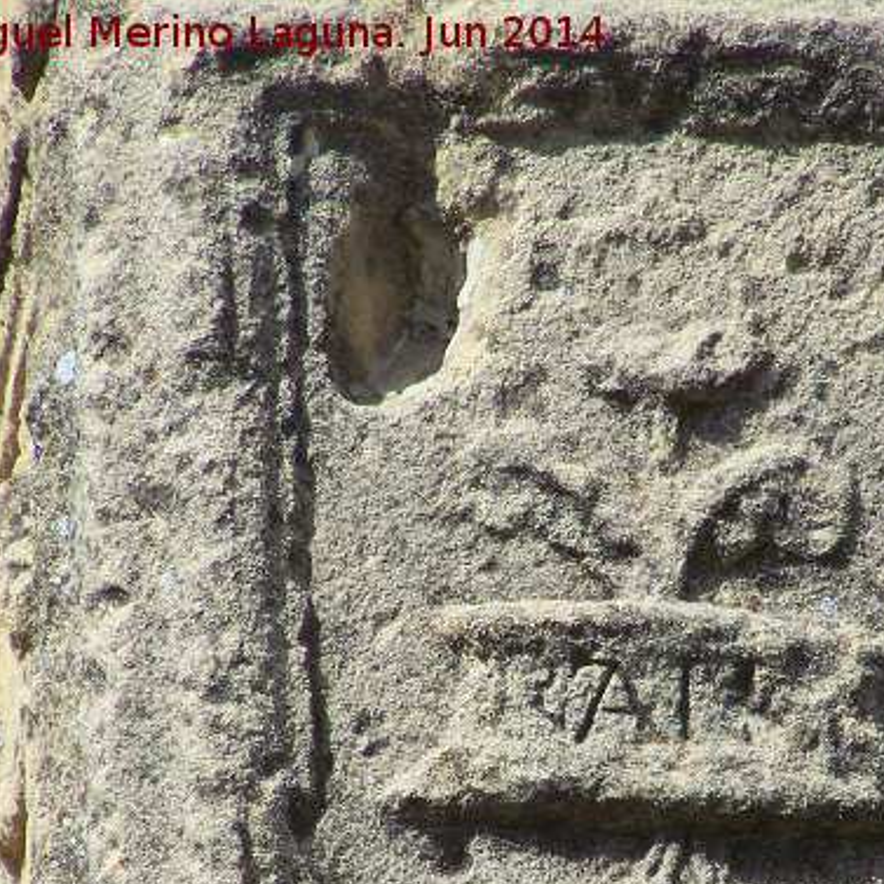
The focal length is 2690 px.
I'm wondering how far the carved horizontal band @ 662,723 is from the recessed hole in stone @ 392,291.
A: 154 millimetres
B: 240 millimetres
C: 374 millimetres
B
Checking: how far is the carved horizontal band from my camera right now?
A: 1685 millimetres
B: 1133 millimetres
B
Estimate depth: the recessed hole in stone @ 392,291.
A: 2473 millimetres
B: 10341 millimetres
C: 1209 millimetres
D: 5057 millimetres
C
Taking 2000 millimetres as the threshold, is the surface at 94,17 beyond it from the camera?
A: No
B: Yes
A
